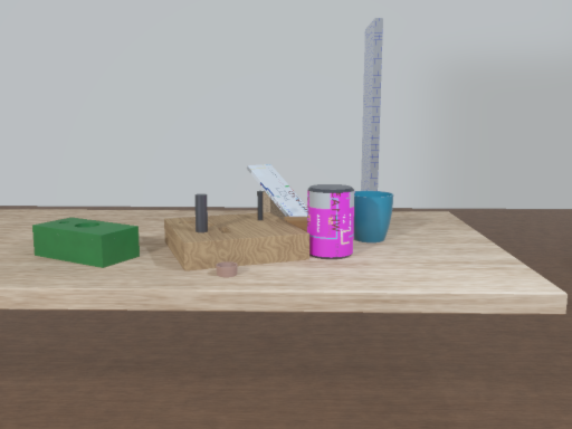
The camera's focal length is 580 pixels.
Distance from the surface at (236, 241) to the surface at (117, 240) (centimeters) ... 18.0
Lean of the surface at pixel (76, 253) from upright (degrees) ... 0
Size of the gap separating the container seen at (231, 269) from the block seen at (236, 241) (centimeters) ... 2.2
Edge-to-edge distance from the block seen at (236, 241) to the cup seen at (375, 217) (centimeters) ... 11.6
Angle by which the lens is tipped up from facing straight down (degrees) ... 80
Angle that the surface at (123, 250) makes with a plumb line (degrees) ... 0
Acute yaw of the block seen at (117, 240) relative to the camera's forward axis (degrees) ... 61
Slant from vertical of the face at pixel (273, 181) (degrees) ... 57
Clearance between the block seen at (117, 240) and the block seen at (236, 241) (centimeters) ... 5.2
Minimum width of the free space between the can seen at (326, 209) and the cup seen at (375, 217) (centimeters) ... 5.7
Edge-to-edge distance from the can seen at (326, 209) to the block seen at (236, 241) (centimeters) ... 0.7
